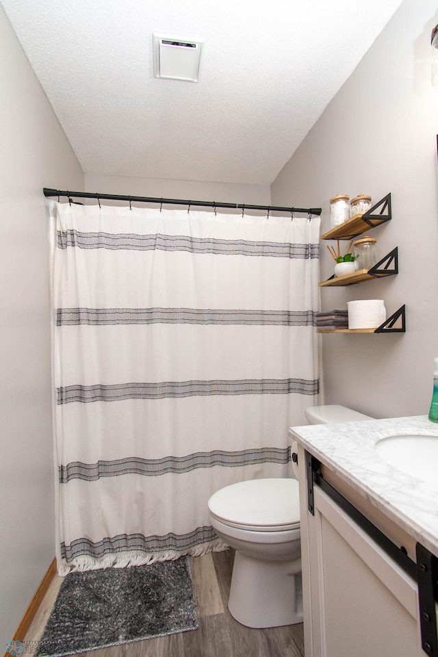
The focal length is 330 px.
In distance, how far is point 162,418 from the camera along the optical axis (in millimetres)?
1779

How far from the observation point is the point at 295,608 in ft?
4.56

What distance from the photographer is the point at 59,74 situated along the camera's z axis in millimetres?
1624

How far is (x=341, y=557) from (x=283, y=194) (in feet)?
7.89

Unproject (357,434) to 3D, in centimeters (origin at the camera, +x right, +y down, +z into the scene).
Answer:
(40, 30, 94)

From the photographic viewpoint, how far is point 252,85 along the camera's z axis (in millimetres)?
1710

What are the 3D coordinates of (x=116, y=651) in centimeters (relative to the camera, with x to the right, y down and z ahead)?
(-39, 123, 125)

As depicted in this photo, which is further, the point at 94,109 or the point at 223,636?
the point at 94,109

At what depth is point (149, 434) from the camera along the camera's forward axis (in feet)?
5.83

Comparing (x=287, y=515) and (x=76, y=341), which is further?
(x=76, y=341)

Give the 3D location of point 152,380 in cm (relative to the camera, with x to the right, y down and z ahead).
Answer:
(-36, 28, 178)

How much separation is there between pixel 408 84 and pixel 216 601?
2.30 m

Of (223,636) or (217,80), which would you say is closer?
(223,636)

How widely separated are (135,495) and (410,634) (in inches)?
58.9

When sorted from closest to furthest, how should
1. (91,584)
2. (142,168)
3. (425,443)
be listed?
(425,443) → (91,584) → (142,168)

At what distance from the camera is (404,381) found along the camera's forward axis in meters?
1.32

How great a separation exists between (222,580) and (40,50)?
103 inches

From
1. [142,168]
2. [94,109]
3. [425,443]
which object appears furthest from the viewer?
[142,168]

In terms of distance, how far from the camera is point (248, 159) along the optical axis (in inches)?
95.7

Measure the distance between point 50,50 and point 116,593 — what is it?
250 centimetres

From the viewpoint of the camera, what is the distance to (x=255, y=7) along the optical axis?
1311mm

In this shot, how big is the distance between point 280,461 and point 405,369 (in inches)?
37.8

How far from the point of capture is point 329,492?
862 millimetres
